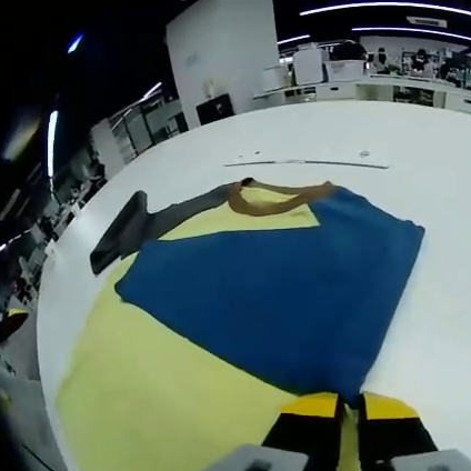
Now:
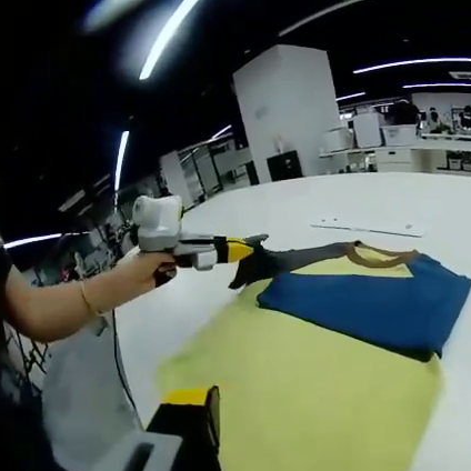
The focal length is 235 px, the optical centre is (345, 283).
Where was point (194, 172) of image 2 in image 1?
[127, 136]
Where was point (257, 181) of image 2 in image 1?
[185, 130]
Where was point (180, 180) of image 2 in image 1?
[112, 147]
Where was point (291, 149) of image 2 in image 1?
[223, 93]
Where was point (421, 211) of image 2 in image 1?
[379, 136]
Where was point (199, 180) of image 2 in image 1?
[131, 143]
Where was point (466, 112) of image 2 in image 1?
[418, 55]
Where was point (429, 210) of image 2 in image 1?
[390, 135]
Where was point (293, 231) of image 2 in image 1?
[201, 177]
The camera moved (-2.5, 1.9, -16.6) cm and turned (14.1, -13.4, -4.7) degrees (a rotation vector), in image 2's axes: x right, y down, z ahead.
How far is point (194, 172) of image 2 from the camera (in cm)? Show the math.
Match in image 1: (127, 136)
Lens distortion: too large to triangulate
Estimated depth ≈ 444.4 cm
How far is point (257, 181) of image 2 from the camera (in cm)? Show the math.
Match in image 1: (185, 130)
Lens distortion: too large to triangulate
Estimated depth ≈ 320.3 cm
